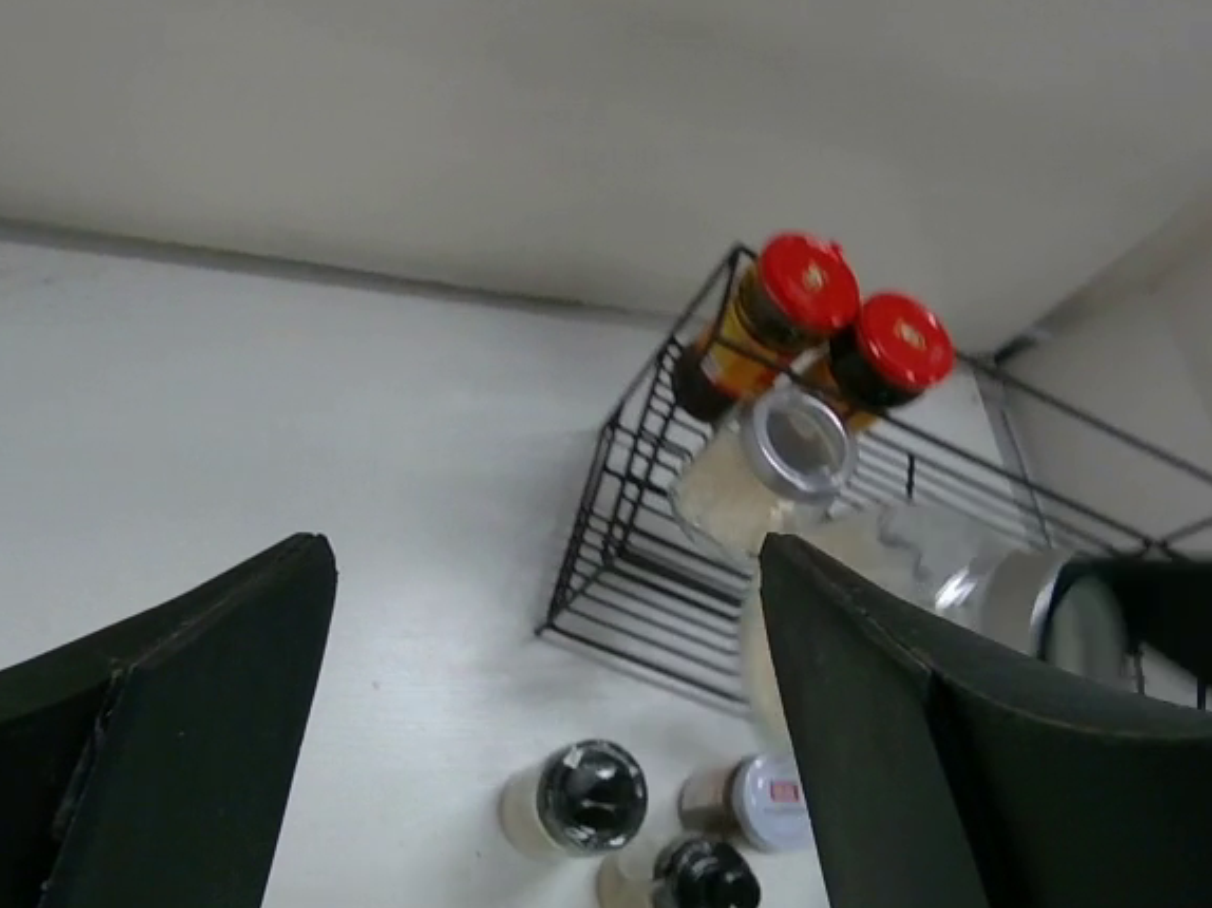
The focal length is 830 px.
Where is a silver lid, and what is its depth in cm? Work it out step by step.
Position in the image: (794, 438)
Endpoints: (767, 393), (828, 501)
Size in the image = sqrt((828 - 767)^2 + (501 - 393)^2) = 124 px
Physical size: about 6.9 cm
Distance = focal length * physical size / size in the image = 830 * 6.9 / 124 = 46.2 cm
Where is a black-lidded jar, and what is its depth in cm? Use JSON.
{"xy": [687, 892], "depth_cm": 46.2}
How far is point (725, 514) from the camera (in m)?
0.49
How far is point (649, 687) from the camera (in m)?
0.63
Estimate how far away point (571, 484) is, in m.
0.69
